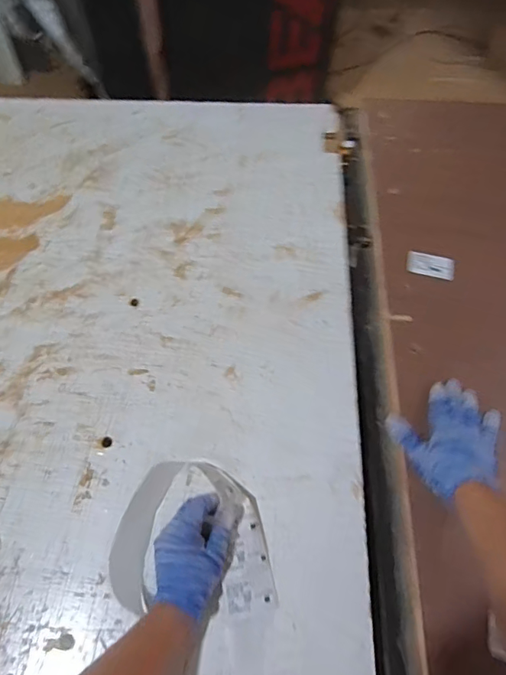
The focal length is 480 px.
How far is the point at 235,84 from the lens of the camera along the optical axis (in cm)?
167.9

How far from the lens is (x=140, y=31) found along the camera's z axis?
1434mm

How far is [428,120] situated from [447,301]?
33.7 cm

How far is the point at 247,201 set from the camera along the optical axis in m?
0.827

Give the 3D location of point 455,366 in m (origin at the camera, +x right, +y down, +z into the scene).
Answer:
(0.341, 0.047, 0.817)

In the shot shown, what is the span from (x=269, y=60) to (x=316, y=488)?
5.161 feet

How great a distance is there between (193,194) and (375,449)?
52.2cm

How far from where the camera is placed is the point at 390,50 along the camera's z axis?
7.453 ft

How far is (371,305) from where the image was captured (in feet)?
2.364

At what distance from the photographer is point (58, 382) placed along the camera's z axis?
0.674m

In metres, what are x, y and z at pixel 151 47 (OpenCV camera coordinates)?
(-0.324, -0.926, 1.486)

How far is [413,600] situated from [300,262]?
1.577 ft

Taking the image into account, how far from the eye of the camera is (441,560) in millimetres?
525

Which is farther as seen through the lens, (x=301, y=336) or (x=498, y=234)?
(x=498, y=234)

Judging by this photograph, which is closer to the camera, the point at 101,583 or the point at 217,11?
the point at 101,583

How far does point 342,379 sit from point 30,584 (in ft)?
1.501

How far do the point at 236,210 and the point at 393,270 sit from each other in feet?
1.035

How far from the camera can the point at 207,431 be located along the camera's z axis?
645mm

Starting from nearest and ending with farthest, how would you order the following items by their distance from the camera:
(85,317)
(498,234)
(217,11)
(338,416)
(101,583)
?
(101,583), (338,416), (85,317), (498,234), (217,11)

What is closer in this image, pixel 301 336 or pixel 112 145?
pixel 301 336

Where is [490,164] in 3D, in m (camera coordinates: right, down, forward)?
(0.404, -0.296, 0.813)

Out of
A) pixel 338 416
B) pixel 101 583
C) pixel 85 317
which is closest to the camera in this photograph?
pixel 101 583

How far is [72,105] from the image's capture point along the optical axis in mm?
956
